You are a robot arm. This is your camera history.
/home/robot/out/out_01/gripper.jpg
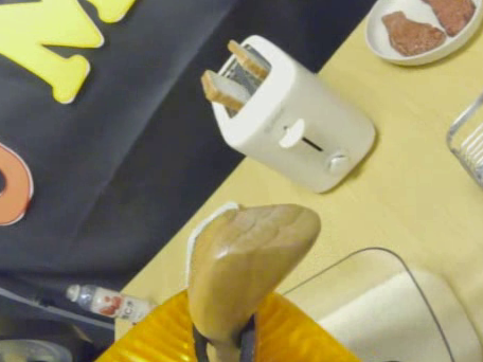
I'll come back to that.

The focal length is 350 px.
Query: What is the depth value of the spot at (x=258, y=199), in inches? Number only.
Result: 22.2
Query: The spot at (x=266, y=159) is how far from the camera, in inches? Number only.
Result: 15.6
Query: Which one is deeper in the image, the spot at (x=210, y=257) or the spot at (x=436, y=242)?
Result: spot at (x=436, y=242)
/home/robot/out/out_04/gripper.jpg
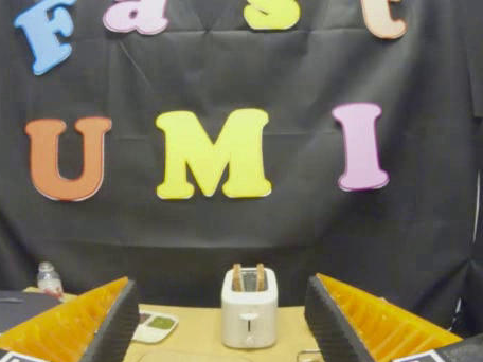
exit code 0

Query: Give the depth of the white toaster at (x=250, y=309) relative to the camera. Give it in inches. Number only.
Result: 27.2
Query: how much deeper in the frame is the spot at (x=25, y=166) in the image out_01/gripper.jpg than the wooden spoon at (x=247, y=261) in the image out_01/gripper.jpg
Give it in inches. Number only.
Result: 23.4
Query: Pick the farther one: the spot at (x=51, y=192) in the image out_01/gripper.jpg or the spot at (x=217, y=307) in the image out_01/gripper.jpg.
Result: spot at (x=51, y=192) in the image out_01/gripper.jpg
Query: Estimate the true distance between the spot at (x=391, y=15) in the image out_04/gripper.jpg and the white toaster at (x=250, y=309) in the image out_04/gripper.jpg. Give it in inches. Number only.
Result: 49.8
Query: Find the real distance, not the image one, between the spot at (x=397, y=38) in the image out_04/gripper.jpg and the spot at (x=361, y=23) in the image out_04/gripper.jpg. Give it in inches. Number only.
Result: 6.2
